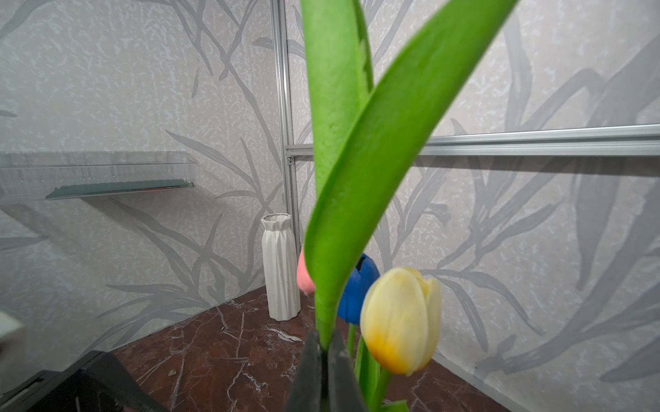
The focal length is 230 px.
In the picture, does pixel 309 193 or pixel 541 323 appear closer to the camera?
pixel 541 323

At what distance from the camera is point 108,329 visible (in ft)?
1.875

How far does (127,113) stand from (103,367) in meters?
0.551

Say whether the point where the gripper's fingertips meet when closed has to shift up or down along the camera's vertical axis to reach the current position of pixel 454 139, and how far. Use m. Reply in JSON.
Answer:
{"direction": "up", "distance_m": 0.152}

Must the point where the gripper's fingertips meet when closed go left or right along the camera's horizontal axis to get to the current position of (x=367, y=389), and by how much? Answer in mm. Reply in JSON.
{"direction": "right", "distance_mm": 29}

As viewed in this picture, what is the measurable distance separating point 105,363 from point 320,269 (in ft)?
0.729

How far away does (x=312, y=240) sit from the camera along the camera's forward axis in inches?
2.97

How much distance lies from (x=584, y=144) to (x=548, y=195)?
78 millimetres

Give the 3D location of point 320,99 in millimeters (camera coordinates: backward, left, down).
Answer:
(-73, 0, -32)

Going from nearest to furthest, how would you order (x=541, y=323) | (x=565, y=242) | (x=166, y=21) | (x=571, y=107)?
(x=571, y=107) → (x=565, y=242) → (x=541, y=323) → (x=166, y=21)

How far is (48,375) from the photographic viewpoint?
0.170 metres

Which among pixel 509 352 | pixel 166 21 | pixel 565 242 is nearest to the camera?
pixel 565 242

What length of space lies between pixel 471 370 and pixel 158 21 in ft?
3.190

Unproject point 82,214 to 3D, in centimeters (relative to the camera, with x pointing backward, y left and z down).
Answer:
(-51.4, 53.0, 1.4)

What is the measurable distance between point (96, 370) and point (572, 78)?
564 mm

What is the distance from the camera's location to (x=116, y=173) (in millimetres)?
515

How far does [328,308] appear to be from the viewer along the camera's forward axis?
81 mm

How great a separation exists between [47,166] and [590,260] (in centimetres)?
92.9

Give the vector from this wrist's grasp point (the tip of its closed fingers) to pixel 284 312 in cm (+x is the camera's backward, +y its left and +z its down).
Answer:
(-47.3, 8.9, 18.9)

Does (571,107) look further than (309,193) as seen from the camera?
No

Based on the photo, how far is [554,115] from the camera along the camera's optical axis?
1.000 ft

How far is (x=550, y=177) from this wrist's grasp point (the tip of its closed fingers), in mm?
398

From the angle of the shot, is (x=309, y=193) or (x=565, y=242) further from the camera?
(x=309, y=193)

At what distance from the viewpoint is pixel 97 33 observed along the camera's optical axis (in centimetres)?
48.5

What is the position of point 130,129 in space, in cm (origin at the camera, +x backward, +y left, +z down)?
(-54.2, 44.6, -17.1)

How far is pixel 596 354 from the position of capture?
1.019 feet

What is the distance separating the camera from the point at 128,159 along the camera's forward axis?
1.790 feet
